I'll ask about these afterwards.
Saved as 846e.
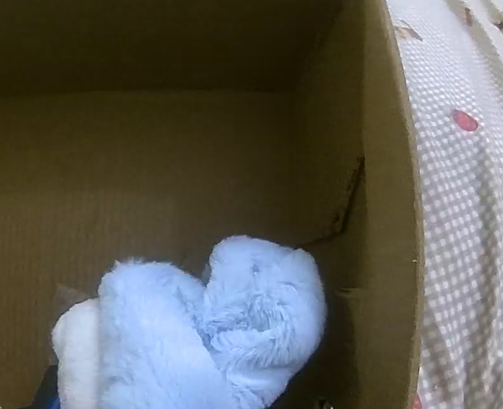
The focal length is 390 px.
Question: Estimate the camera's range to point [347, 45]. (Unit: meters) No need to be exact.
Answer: 0.12 meters

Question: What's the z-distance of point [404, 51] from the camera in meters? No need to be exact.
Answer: 0.30 meters

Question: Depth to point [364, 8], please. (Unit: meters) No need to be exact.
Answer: 0.10 meters

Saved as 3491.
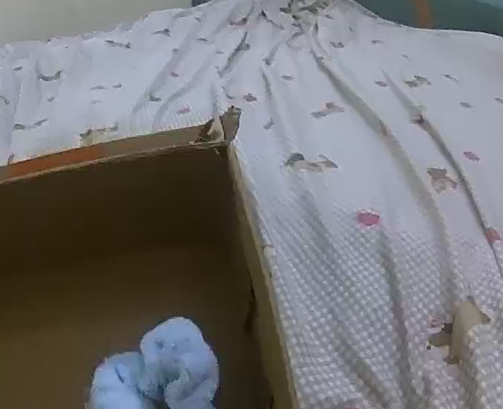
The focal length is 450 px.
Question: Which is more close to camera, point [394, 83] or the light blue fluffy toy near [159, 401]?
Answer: The light blue fluffy toy near [159, 401]

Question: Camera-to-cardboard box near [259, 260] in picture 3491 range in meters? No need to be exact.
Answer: 0.23 meters

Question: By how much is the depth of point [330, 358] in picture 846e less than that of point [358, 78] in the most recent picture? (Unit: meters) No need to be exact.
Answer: 0.68 meters

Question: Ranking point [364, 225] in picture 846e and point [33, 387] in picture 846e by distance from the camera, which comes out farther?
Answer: Point [33, 387] in picture 846e

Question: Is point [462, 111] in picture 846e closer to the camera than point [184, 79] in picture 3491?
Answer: Yes

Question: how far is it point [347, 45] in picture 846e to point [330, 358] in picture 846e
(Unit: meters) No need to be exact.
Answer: 0.10 meters

